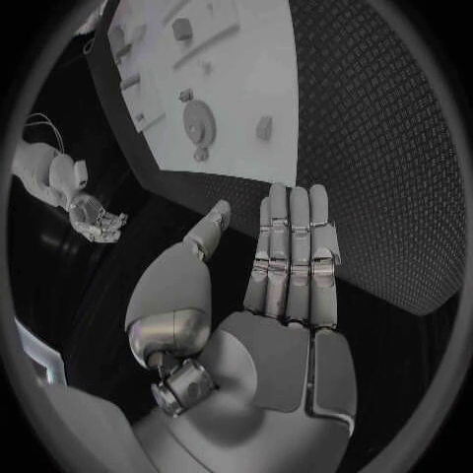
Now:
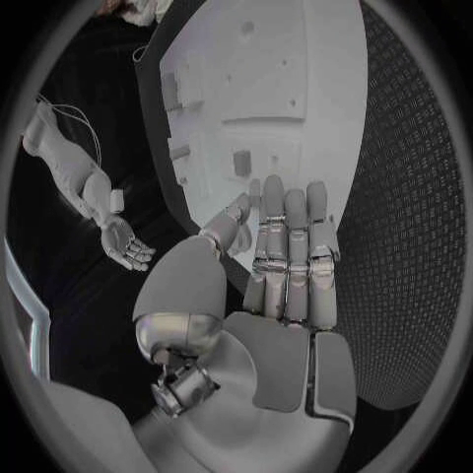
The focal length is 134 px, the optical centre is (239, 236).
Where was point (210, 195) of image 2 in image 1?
[167, 112]
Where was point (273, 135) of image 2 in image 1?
[206, 0]
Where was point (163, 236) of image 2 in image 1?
[146, 225]
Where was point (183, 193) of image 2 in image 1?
[147, 144]
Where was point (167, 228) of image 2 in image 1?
[149, 216]
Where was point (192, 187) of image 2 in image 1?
[150, 119]
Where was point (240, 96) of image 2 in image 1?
out of view
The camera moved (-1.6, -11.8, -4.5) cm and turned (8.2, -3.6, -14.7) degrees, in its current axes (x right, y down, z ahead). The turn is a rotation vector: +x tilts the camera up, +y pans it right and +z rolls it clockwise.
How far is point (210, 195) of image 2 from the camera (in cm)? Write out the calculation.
In image 1: (167, 112)
Lens distortion: too large to triangulate
Depth ≈ 26.6 cm
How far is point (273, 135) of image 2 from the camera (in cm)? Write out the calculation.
In image 1: (206, 0)
Lens distortion: too large to triangulate
Depth ≈ 12.3 cm
